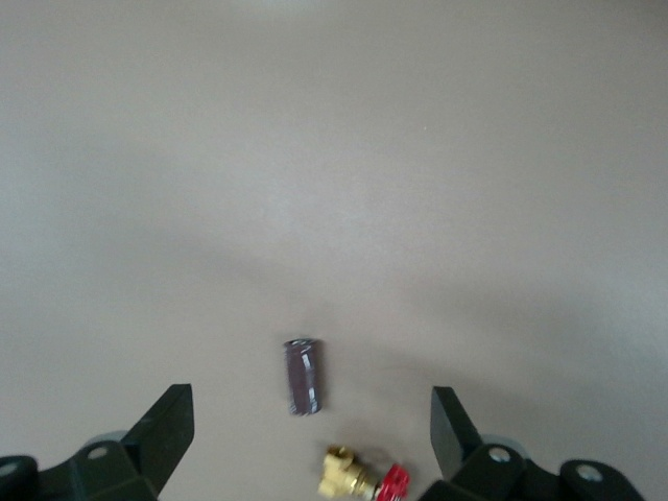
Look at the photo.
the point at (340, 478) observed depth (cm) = 34.0
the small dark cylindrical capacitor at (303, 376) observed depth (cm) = 34.8
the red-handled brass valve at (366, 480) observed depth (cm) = 33.6
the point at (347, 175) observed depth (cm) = 36.3
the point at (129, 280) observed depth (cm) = 41.4
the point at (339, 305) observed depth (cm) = 36.5
